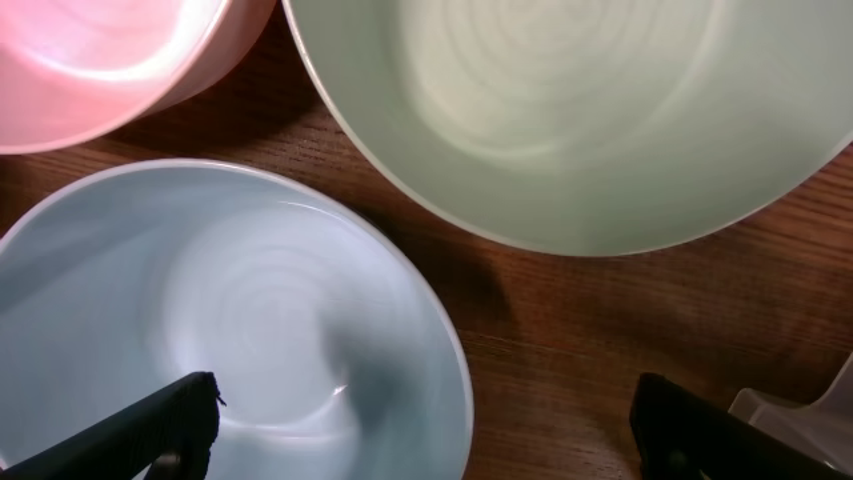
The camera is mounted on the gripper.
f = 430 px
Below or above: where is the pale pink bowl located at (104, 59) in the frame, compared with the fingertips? above
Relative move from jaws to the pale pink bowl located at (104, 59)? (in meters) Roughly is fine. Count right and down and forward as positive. [-0.09, -0.06, 0.07]
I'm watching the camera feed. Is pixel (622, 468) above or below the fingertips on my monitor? below
